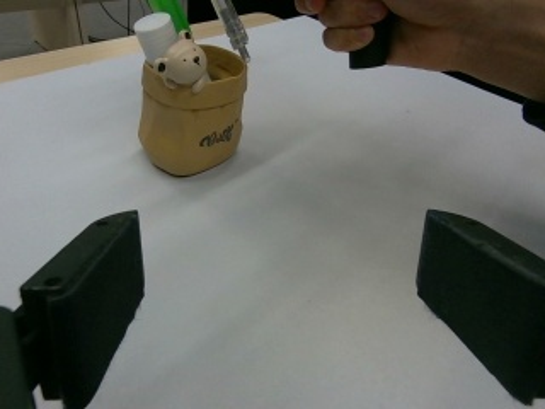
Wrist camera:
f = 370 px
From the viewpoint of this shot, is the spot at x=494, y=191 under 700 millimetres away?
yes

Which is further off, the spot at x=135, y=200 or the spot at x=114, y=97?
That's the spot at x=114, y=97.

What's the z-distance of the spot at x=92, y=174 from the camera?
275 millimetres, roughly.

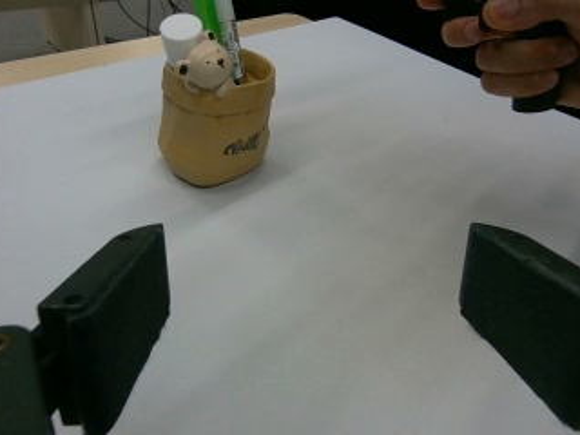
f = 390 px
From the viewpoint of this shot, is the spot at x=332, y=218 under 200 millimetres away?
no

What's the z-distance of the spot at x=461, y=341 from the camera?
229 millimetres, roughly.

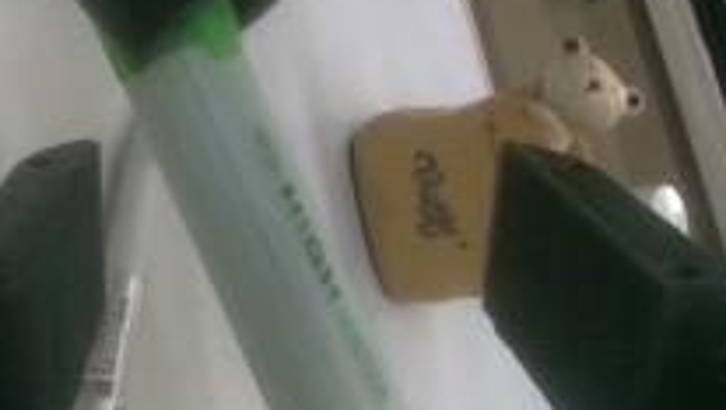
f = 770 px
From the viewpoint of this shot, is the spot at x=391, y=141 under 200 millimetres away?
no

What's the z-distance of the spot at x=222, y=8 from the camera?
101 millimetres, roughly.

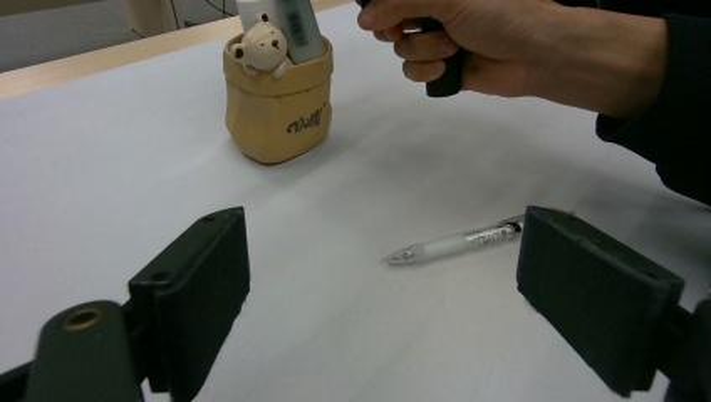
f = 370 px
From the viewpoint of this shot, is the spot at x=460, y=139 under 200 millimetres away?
no

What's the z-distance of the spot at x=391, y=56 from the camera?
438 millimetres, roughly.

